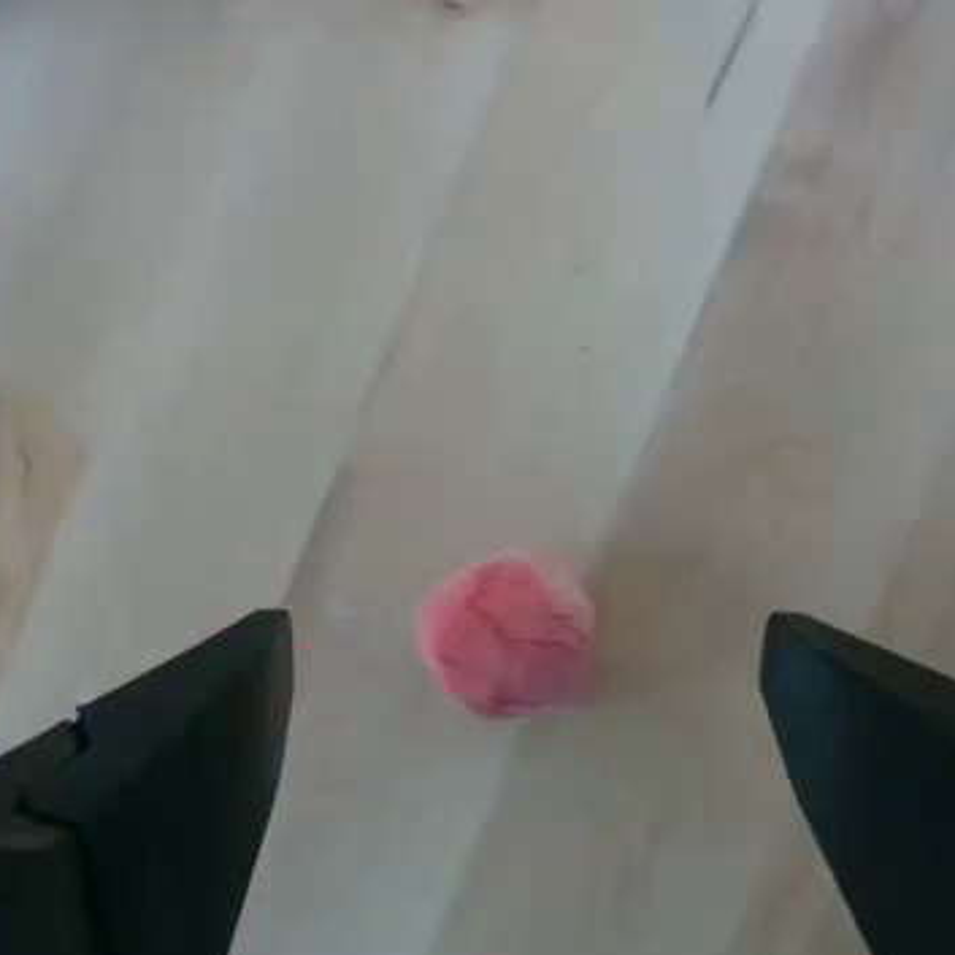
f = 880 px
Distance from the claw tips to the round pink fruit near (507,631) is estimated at 30mm.
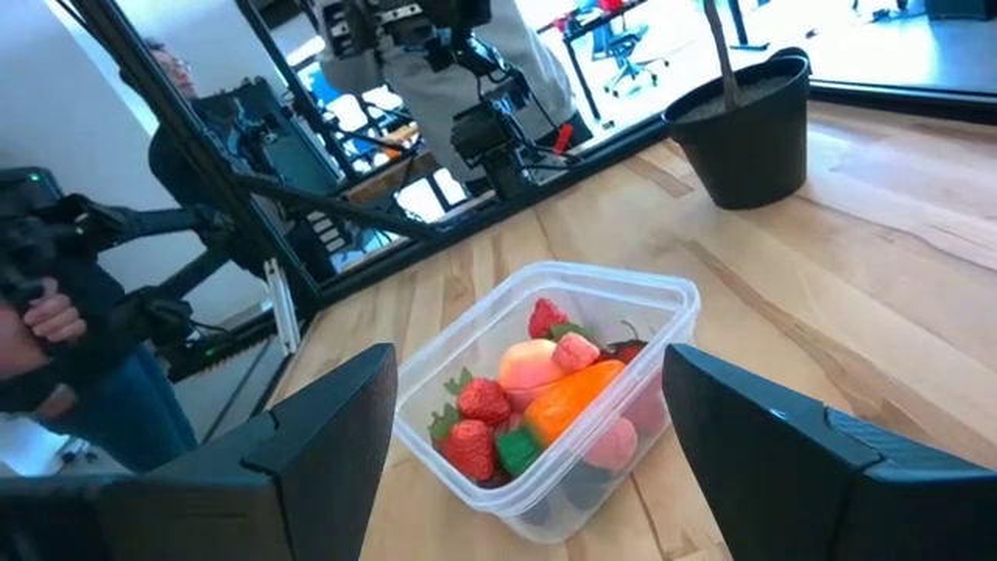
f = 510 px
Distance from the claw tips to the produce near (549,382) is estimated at 202mm.
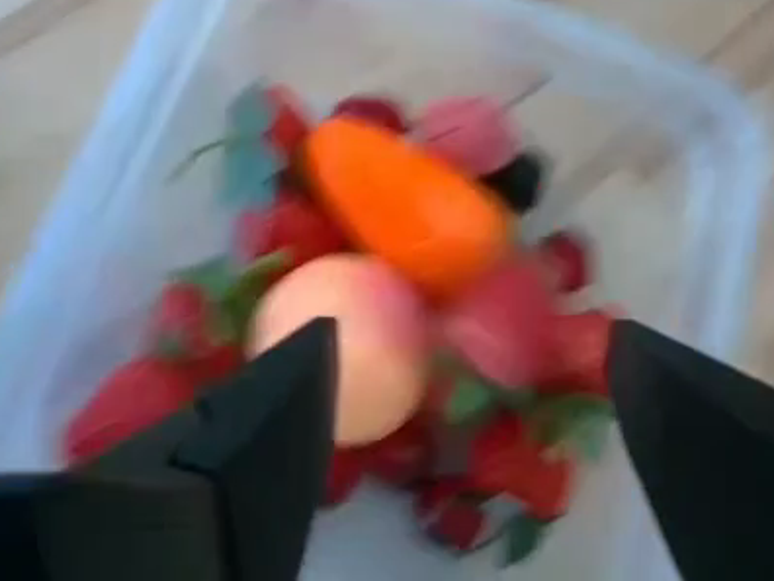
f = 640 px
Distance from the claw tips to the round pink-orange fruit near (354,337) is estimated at 92mm.
